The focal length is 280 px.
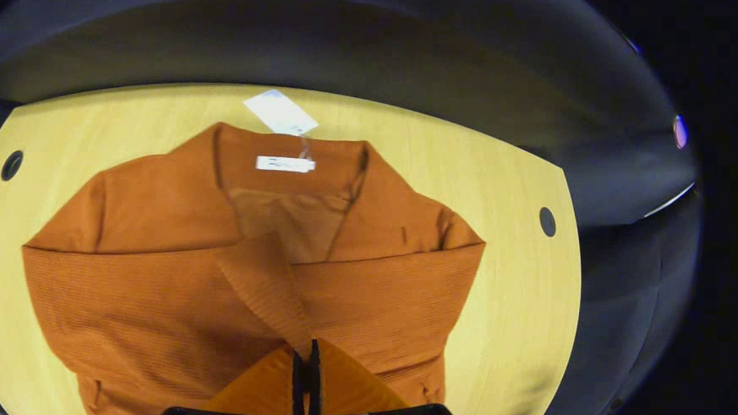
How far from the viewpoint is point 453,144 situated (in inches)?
11.86

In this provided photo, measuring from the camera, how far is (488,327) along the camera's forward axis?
26.0cm

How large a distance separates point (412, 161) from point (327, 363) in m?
0.226

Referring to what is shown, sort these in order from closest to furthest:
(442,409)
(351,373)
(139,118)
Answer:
(442,409), (351,373), (139,118)

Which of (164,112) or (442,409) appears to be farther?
(164,112)

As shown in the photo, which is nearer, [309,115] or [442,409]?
[442,409]

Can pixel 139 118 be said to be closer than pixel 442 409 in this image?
No

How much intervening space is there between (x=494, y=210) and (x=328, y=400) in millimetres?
286

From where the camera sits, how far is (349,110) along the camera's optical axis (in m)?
0.265

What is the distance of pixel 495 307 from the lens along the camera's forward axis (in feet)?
0.880

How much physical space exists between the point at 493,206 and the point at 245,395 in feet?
1.019

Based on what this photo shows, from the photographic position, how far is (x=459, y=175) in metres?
0.292

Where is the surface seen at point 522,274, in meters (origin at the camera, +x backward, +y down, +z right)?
(-0.294, 0.086, 0.200)

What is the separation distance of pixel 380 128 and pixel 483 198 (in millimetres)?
145

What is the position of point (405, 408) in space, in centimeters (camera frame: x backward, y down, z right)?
(-6.5, 7.2, 1.7)

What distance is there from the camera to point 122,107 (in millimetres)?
188

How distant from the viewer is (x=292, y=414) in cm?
6.2

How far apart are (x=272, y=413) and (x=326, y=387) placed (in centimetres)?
2.8

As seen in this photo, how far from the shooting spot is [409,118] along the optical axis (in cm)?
28.9

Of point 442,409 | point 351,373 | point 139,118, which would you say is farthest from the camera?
point 139,118

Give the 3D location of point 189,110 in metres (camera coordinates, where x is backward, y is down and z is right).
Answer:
(-0.216, -0.121, -0.174)

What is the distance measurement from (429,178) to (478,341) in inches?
8.22

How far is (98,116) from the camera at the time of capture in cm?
17.4
